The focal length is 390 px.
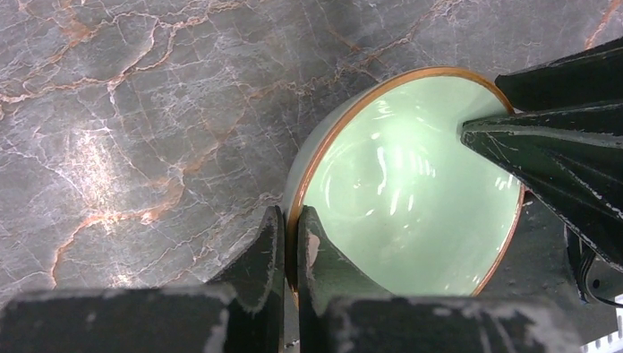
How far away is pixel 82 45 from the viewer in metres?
0.172

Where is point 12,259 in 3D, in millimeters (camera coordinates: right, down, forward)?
(-139, 39, 174)

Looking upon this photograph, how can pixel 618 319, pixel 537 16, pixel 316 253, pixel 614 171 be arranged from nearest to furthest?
pixel 316 253 < pixel 614 171 < pixel 537 16 < pixel 618 319

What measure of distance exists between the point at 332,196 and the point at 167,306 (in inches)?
5.69

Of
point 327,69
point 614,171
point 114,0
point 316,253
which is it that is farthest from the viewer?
point 327,69

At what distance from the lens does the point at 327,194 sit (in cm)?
17.4

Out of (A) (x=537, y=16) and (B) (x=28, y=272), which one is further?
(A) (x=537, y=16)

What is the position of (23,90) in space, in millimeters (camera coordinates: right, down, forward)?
(-130, -39, 168)

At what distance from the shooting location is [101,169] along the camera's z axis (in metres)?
0.181

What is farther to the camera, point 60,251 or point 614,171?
point 60,251

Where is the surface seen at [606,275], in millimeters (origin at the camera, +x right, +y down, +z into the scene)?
(202, 68, 271)

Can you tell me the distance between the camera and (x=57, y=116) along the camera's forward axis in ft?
0.567

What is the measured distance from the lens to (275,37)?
19.7cm

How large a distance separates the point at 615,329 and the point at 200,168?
0.312 metres

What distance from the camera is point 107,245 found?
0.607 ft

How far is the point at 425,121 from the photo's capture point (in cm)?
17.2

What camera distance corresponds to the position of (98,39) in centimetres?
17.4

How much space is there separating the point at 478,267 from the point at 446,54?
121mm

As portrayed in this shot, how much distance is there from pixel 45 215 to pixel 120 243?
0.036m

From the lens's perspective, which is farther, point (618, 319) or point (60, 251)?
point (618, 319)

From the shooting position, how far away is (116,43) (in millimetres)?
176

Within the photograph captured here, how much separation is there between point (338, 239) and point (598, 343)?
9.32 inches

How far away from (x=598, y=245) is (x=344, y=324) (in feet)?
0.506
